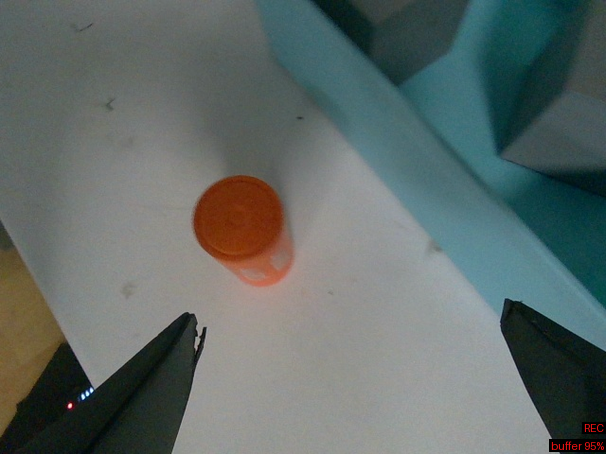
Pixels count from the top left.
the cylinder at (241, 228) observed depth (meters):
0.18
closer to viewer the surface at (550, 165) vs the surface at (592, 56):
surface at (592, 56)
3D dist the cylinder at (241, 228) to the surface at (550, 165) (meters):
0.21
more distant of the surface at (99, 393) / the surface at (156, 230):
surface at (156, 230)
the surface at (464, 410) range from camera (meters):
0.23
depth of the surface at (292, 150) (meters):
0.28
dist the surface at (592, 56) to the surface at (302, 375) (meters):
0.25
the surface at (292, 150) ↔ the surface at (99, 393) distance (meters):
0.23
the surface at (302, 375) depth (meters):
0.24
